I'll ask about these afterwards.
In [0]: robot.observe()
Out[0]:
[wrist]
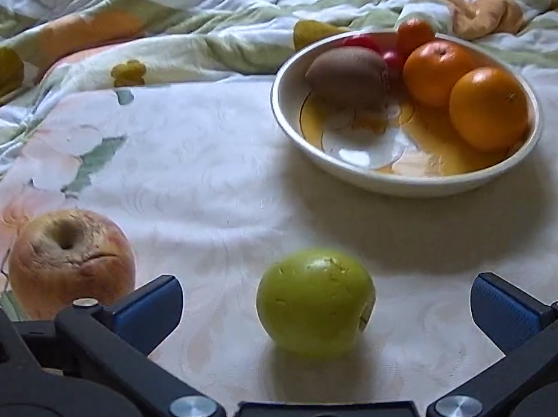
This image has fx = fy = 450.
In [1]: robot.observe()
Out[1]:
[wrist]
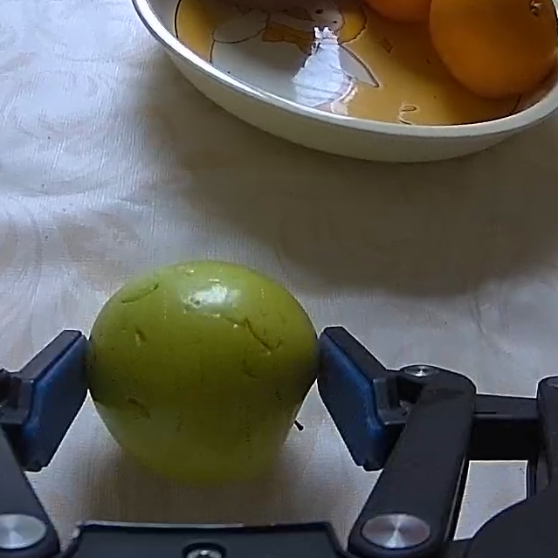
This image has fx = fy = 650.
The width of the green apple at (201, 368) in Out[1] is 4.6 cm.
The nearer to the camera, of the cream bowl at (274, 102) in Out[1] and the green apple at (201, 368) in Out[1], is the green apple.
